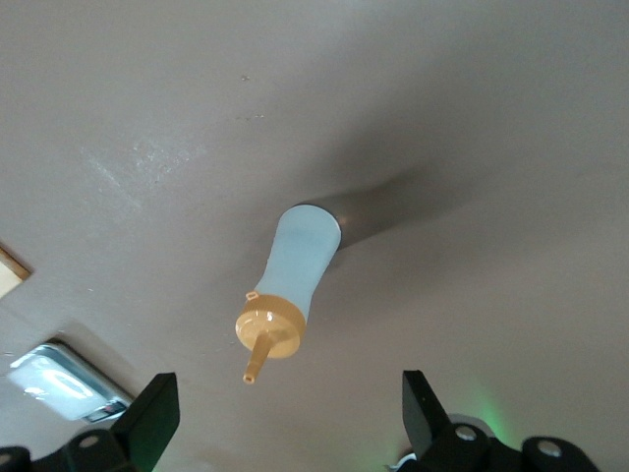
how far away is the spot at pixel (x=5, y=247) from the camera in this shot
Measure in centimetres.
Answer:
Approximately 54.3 centimetres.
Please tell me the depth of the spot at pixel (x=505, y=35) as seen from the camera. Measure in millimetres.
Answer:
Approximately 292 millimetres.
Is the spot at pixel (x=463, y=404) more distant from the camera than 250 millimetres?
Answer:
Yes.
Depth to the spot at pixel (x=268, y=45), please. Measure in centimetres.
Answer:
Approximately 33.0 centimetres.
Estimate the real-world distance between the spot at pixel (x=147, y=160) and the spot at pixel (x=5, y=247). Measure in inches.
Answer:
Approximately 12.1 inches.
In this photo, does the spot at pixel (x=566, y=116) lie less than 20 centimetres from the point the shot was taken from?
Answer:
No.
